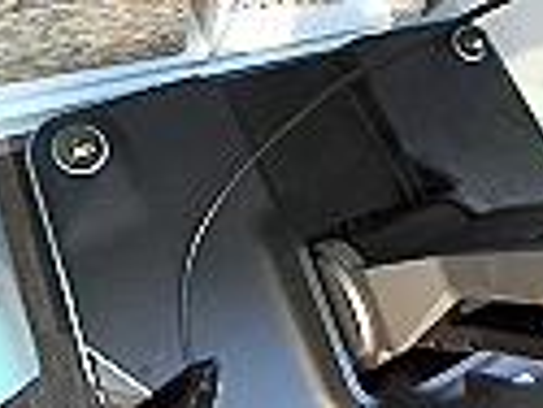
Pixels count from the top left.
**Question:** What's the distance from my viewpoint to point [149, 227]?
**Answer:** Approx. 39.8 centimetres.

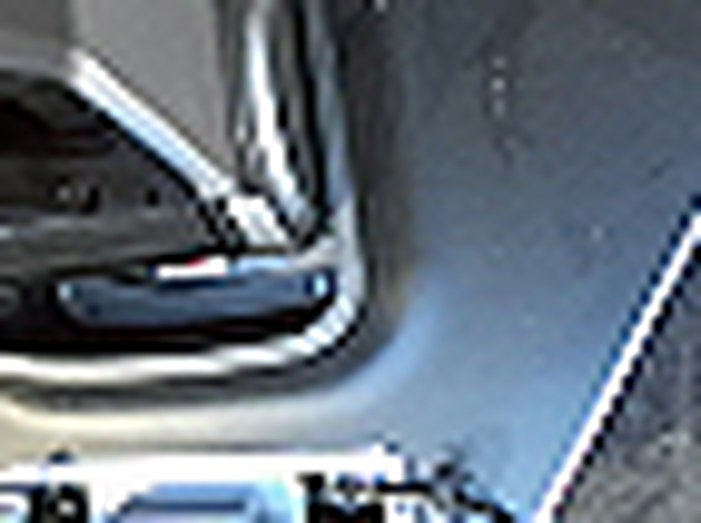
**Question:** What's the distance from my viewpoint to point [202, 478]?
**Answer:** Approx. 42.2 centimetres.

